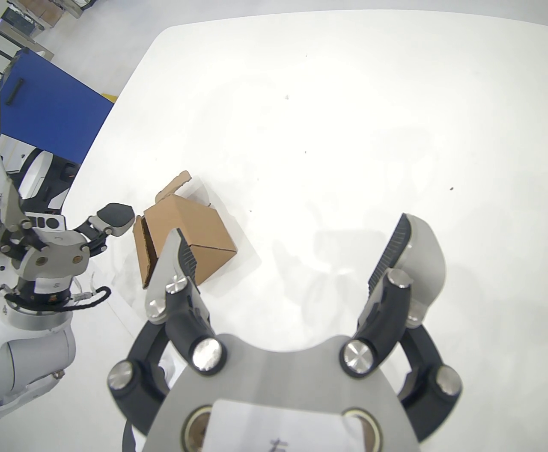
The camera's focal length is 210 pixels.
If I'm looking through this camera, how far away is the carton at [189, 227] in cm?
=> 23.5
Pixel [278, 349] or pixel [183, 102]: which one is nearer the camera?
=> pixel [278, 349]
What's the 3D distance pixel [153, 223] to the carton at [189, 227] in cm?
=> 5.7
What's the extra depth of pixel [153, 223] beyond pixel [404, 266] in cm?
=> 17.2
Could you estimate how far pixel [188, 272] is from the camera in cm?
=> 10.1
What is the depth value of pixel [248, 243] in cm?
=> 28.0
